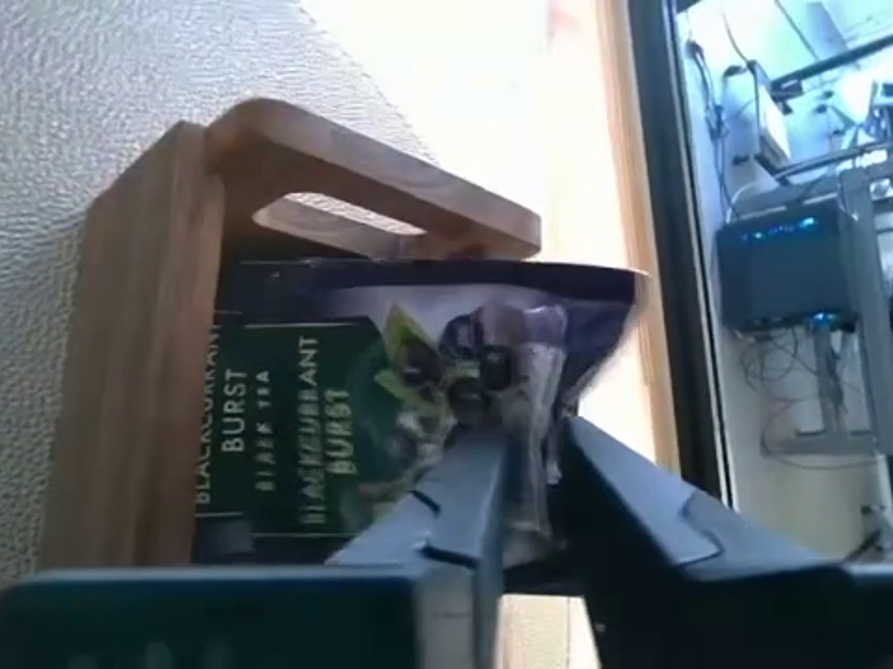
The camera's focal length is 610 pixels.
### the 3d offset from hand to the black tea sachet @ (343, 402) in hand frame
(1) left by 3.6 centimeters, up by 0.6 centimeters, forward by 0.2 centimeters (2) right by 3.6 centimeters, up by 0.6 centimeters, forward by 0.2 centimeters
1

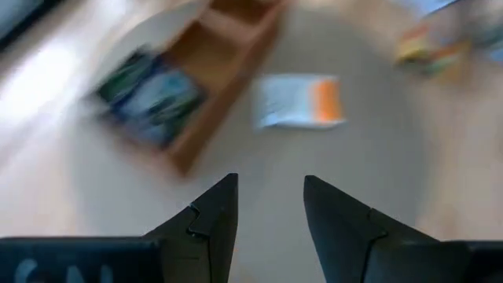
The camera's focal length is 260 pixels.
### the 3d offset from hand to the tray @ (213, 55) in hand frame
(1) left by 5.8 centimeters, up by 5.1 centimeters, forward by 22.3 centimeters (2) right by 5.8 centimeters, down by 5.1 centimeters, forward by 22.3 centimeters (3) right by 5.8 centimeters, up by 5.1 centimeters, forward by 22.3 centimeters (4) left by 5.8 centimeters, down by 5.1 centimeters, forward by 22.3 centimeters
1

